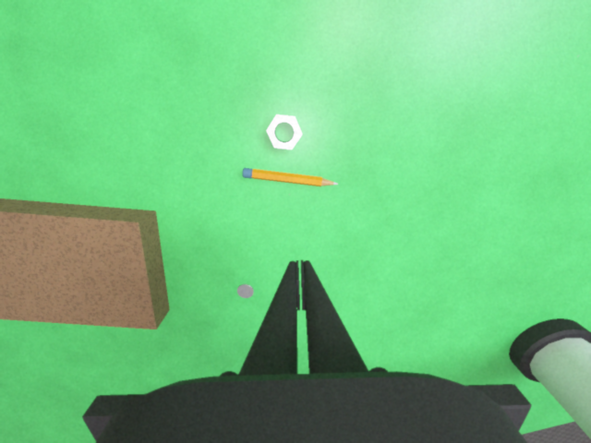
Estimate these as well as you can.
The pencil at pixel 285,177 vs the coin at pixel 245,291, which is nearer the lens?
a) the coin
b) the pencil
b
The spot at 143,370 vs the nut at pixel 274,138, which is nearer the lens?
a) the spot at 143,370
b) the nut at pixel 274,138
b
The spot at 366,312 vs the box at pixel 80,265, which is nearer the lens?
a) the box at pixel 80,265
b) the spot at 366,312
a
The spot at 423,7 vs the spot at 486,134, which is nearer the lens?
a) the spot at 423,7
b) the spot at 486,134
a
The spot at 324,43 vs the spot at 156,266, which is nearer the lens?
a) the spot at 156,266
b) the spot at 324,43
b
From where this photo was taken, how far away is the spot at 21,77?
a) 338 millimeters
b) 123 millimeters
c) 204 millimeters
c
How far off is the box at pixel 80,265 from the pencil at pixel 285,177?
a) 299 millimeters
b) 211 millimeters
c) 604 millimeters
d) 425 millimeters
b
